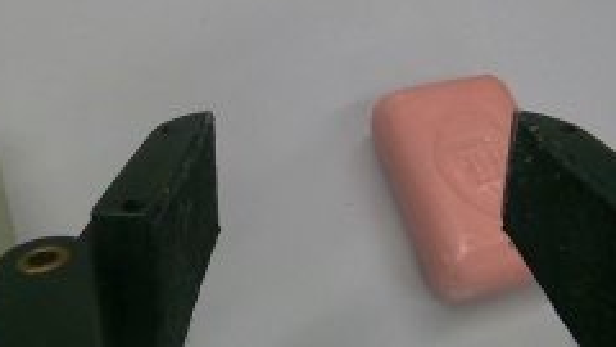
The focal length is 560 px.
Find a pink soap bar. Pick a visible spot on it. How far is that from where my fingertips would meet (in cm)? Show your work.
Where the fingertips would meet: at (350, 158), depth ≈ 11.4 cm
Pink soap bar: at (440, 124), depth ≈ 20.3 cm
Forward = object depth - fingertip depth = 20.3 - 11.4 = 8.9 cm
Right of the fingertips ≈ 4.0 cm
Down from the fingertips ≈ -0.6 cm
Total distance = sqrt(forward^2 + right^2 + down^2) = sqrt(8.9^2 + 4.0^2 + (-0.6)^2) = 9.8 cm
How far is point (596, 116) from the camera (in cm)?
23.7
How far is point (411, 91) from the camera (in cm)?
21.3
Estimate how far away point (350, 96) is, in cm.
23.9
